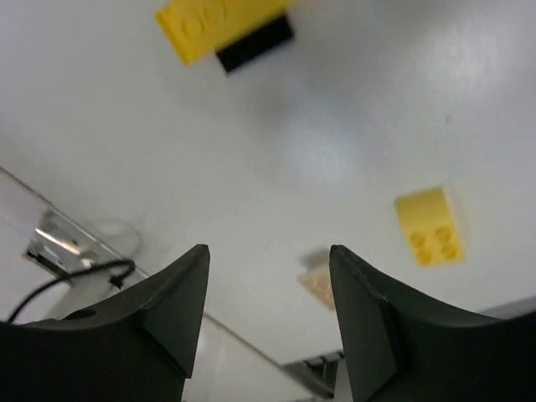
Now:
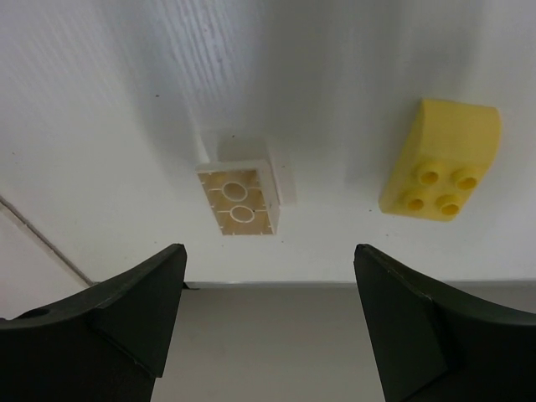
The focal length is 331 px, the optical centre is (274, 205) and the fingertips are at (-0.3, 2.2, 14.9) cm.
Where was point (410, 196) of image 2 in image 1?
[420, 253]
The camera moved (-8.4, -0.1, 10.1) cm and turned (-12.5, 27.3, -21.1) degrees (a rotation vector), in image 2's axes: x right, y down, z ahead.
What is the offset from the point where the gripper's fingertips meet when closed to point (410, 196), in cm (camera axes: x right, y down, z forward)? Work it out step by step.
Same point in image 1: (420, 253)
Lens distortion: small
With the camera's turn undone = (420, 253) rotated by (12.5, -27.3, 21.1) degrees = (244, 197)
Shift in x = 244 - 410 = -166 px
Pixels from centre = 244 - 274 = -30 px
Depth = (focal length · move right - pixels from centre · move ahead) / shift = (331 · (-8.4) - (-30) · 10.1) / (-166) = (-2780.4 - (-303)) / (-166) = -2477.4 / (-166) = 14.9 cm
Right of the camera = (x - centre x) · depth / focal length = (410 - 274) · 14.9 / 331 = 6.1 cm
Down from the camera = (y - centre y) · depth / focal length = (196 - 205) · 14.9 / 331 = -0.4 cm
Offset = (right, down, depth) - fingertips = (6.1, -0.4, 14.9) - (-0.3, 2.2, 14.9) = (6.4, -2.6, 0.0) cm
Between the fingers? no
